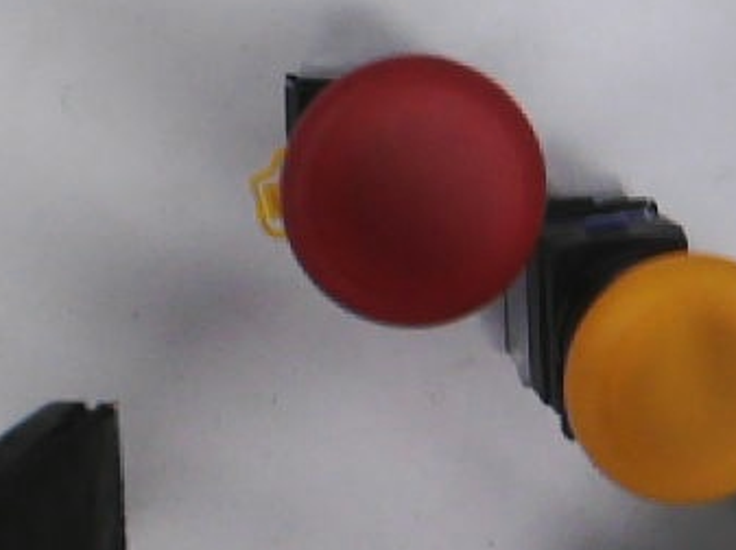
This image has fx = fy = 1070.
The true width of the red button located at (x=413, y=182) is 37 millimeters.
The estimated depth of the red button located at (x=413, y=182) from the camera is 151 millimeters.
